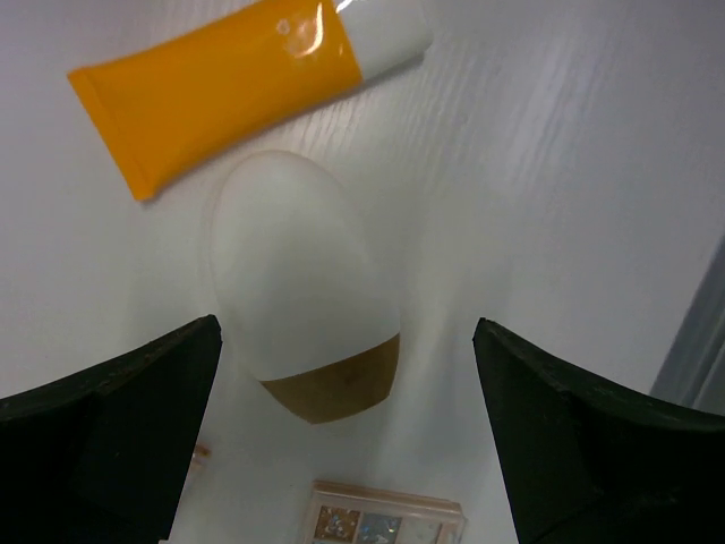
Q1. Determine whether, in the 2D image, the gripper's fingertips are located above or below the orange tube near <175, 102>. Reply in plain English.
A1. In the 2D image, the gripper's fingertips are below the orange tube near <175, 102>.

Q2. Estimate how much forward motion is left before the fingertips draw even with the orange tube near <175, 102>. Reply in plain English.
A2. In the gripper's forward direction, the gap from the tips to the orange tube near <175, 102> measures 0.059 metres.

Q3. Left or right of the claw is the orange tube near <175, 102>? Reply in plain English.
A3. To reach the orange tube near <175, 102>, the hand has to go left.

